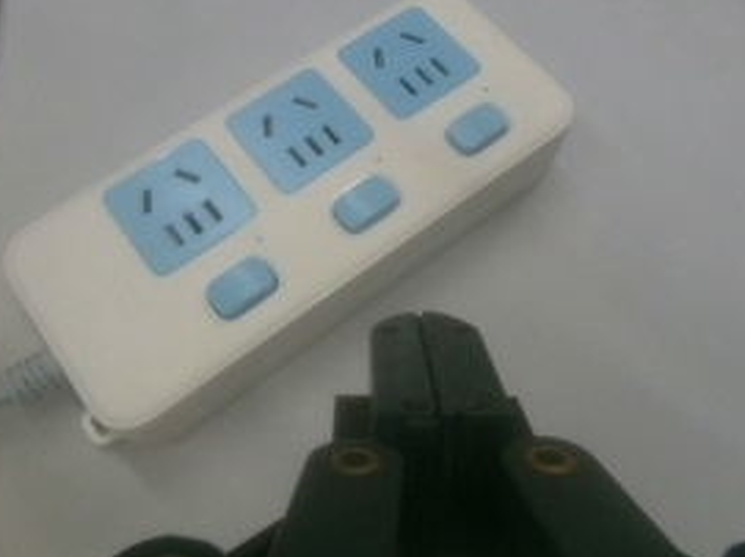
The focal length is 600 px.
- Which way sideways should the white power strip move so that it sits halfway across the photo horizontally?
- right
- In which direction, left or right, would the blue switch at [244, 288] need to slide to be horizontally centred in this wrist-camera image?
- right
